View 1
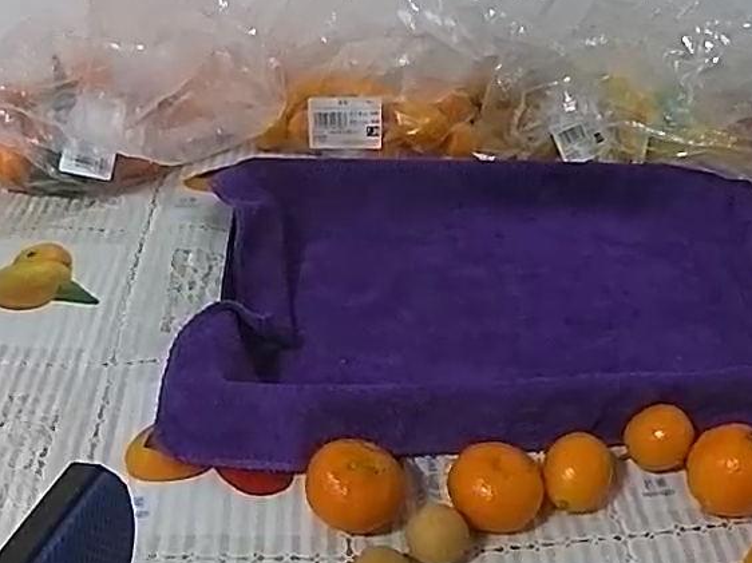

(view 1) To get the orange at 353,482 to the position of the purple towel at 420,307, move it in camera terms 2 centimetres right, 6 centimetres up and 14 centimetres forward.
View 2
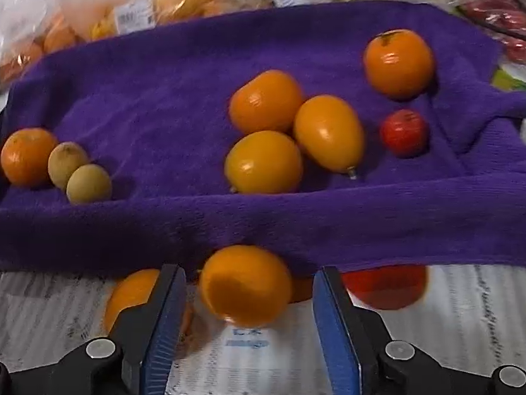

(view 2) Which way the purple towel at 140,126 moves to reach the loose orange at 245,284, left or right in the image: right.
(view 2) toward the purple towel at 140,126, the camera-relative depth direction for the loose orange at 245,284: farther
